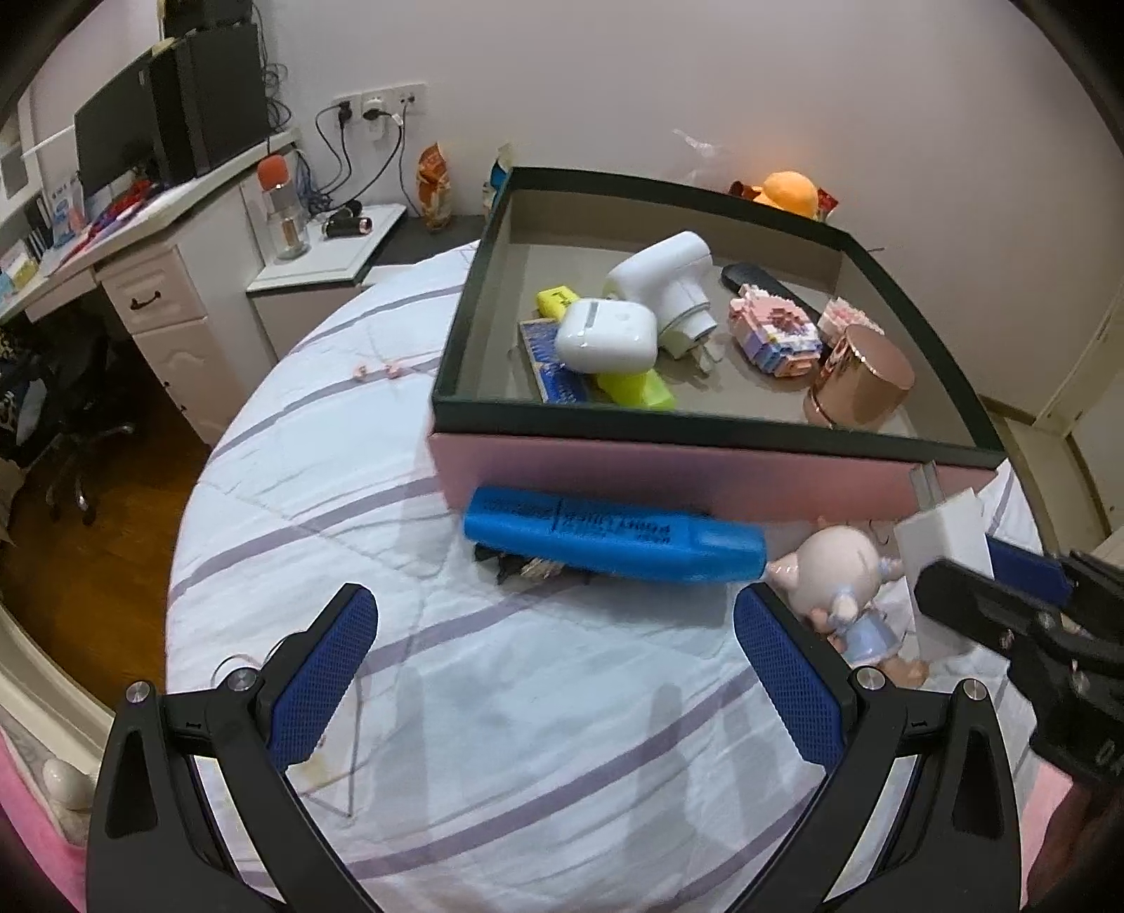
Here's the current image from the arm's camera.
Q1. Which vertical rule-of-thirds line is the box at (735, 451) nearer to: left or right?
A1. right

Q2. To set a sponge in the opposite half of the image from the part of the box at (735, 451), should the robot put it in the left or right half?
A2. left

